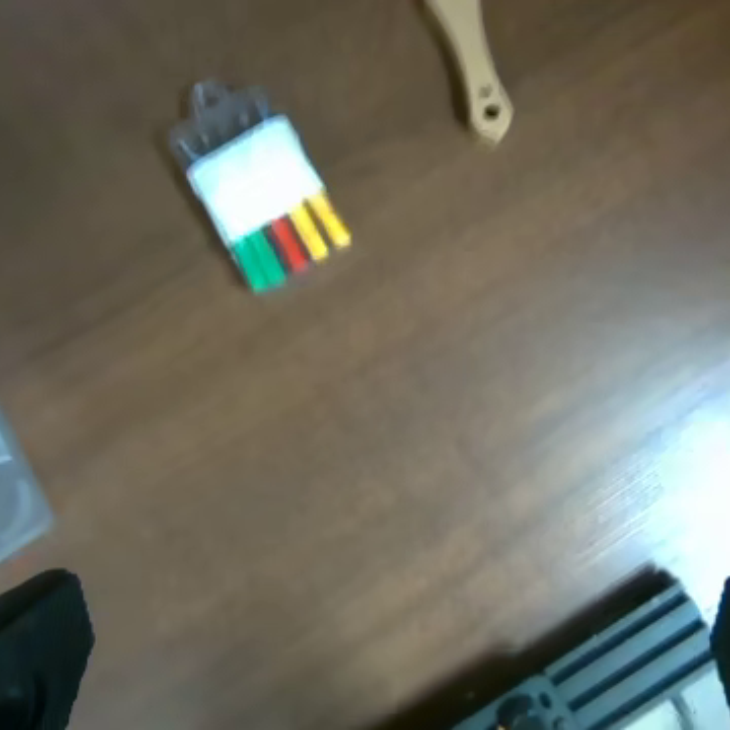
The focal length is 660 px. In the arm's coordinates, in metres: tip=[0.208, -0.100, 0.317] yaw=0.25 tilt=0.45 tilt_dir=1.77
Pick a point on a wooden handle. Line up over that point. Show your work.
Wooden handle: at (475, 57)
Going straight down, the gripper lands at: (384, 426)
Offset right in the image ≈ 0.055 m
Offset up in the image ≈ 0.230 m
Image right, in the arm's axes = (cos(yaw), sin(yaw)) = (cos(0.25), sin(0.25)) = (0.969, 0.247)
Image up, in the arm's axes = (-sin(yaw), cos(yaw)) = (-0.247, 0.969)
Move = offset right × image right + offset up × image up = 0.055 × (0.969, 0.247) + 0.230 × (-0.247, 0.969) = (-0.004, 0.236) m
Target = tip + move = (0.208, -0.100) + (-0.004, 0.236) = (0.204, 0.136) m
Distance to move = √((-0.004)² + 0.236²) = 0.236 m
Lined up to begin with (within 0.02 m)? 0.236 ≥ 0.02, so no
